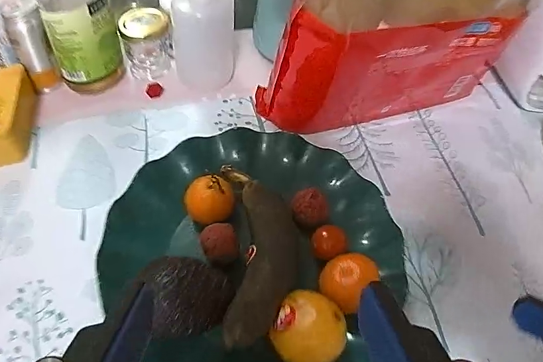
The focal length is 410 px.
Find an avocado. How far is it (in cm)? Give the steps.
Location: (187, 298)
Edges: (181, 257), (198, 334)
Size in the image = √((198 - 181)² + (334 - 257)²) = 79 px
Actual size ≈ 5.1 cm
Depth = focal length · actual size / size in the image = 410 · 5.1 / 79 = 26.5 cm
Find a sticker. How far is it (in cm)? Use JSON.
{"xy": [286, 317], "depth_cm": 25.1}
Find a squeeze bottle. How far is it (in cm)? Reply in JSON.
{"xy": [202, 29], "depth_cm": 35.8}
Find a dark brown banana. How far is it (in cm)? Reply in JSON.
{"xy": [264, 261], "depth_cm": 27.6}
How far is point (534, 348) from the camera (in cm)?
28.3
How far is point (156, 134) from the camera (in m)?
0.39
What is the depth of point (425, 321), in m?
0.30
